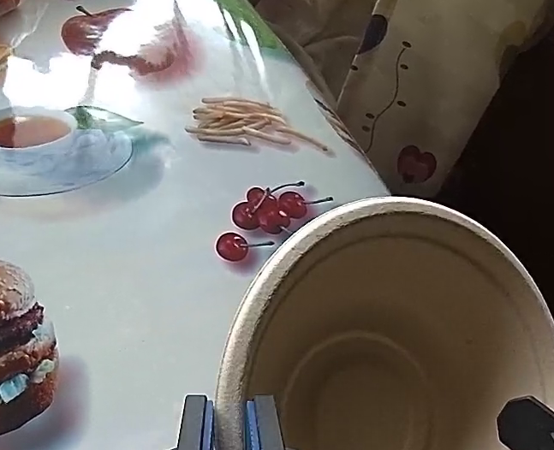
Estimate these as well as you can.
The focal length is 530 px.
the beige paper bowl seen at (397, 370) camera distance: 189 mm
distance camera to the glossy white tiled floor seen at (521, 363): glossy white tiled floor not visible
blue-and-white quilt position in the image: not in this picture
